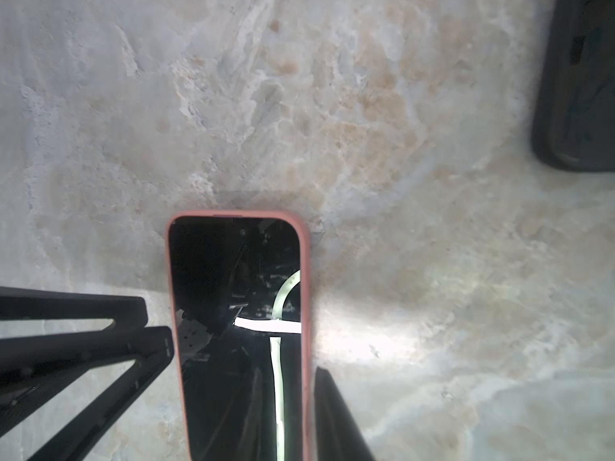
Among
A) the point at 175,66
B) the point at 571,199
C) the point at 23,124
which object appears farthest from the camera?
the point at 23,124

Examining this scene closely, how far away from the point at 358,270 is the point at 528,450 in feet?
0.334

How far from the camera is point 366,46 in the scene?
0.110m

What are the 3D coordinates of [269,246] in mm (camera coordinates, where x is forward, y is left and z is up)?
(123, 18, -7)

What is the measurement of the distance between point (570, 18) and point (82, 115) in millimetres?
218

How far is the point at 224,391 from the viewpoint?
5.63 inches

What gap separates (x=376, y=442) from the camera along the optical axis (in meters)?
0.138

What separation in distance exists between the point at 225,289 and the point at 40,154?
0.146m

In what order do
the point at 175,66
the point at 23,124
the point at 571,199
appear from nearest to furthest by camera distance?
the point at 571,199 → the point at 175,66 → the point at 23,124

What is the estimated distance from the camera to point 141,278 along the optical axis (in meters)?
0.154

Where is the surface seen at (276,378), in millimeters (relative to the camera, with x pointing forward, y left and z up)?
(136, 17, -71)

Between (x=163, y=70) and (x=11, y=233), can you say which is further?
(x=11, y=233)

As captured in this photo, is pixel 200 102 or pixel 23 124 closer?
pixel 200 102

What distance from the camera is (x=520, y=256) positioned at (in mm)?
112

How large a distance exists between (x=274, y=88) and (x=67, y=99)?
126 millimetres

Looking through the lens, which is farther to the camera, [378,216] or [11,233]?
[11,233]

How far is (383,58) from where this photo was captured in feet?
0.360

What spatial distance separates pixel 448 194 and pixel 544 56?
0.169 ft

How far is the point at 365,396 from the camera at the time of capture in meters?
0.135

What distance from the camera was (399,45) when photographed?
0.355 feet

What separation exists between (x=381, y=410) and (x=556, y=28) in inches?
6.18

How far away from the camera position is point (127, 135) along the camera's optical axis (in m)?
0.140

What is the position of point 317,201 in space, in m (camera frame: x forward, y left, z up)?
(0.125, -0.004, 0.012)
